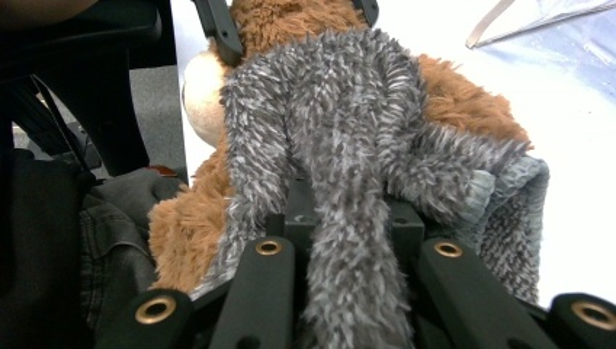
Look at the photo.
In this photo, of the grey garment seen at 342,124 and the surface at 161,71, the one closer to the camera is the grey garment seen at 342,124.
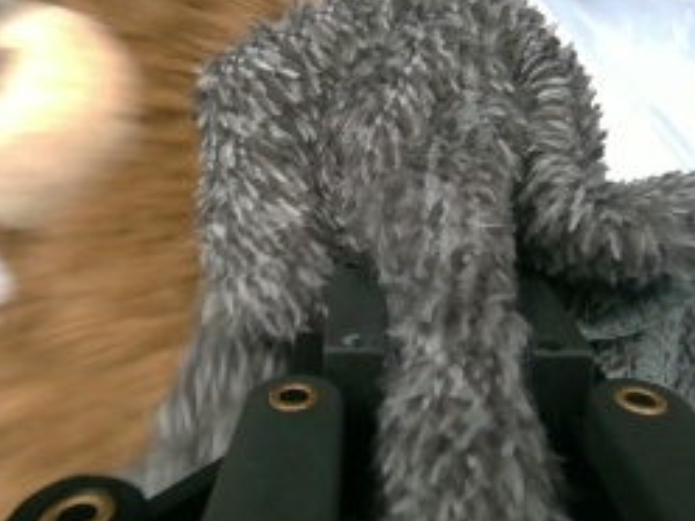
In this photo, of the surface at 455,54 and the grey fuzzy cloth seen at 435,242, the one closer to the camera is the grey fuzzy cloth seen at 435,242.
